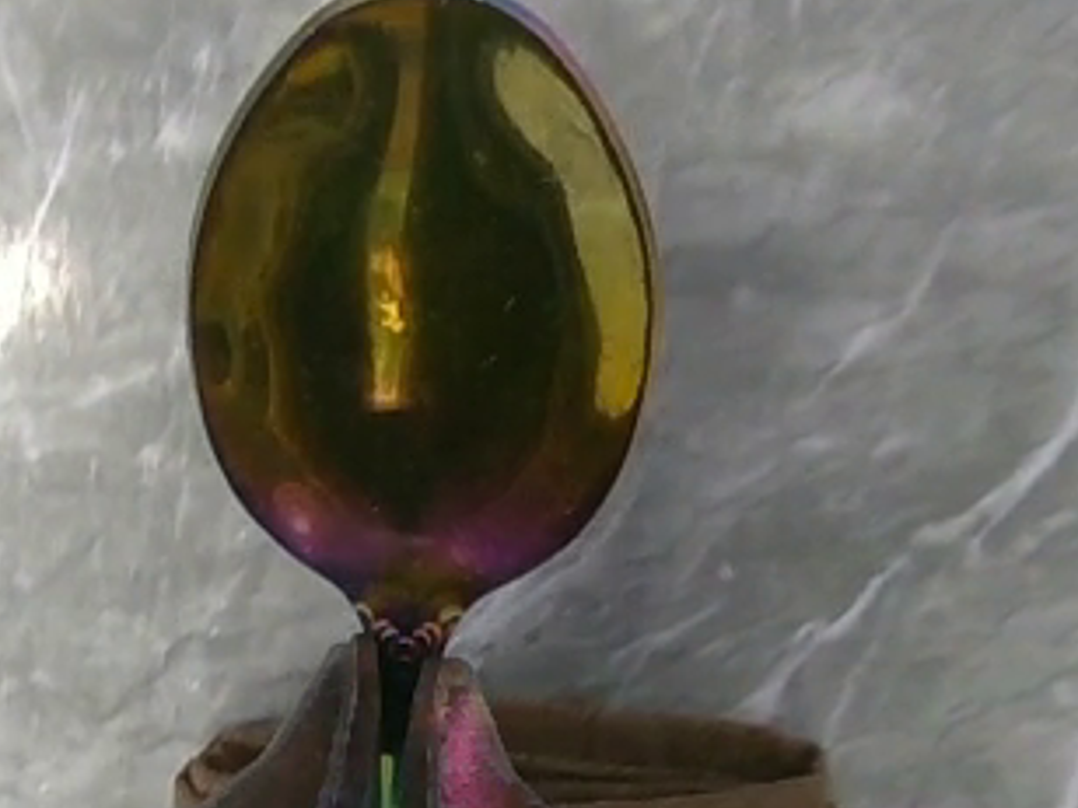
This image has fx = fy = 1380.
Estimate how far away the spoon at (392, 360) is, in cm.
12.9
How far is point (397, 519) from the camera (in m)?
0.131
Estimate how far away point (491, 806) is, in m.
0.098
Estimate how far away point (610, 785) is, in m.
0.197
